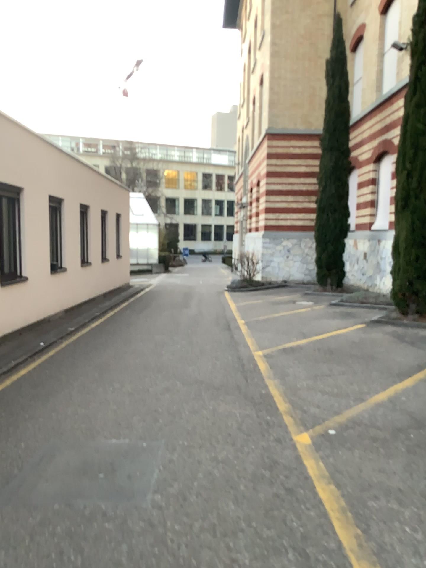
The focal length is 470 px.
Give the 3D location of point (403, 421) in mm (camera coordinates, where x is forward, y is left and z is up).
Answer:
(4250, -1752, -1314)

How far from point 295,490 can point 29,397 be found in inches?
119

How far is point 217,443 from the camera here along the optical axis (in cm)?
388

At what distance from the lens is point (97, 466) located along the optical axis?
3.49 meters

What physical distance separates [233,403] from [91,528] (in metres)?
2.25

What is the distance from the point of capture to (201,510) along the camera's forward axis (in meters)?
2.91

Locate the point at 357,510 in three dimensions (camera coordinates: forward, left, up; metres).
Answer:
(2.88, -0.90, -1.44)

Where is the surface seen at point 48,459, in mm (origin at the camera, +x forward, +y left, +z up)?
(3600, 1264, -1405)

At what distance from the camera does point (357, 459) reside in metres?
3.56

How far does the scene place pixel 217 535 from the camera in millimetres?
2676

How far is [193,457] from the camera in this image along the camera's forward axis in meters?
3.64

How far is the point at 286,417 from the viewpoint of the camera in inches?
172

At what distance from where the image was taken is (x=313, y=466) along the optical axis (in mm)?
3451

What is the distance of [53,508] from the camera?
292 centimetres
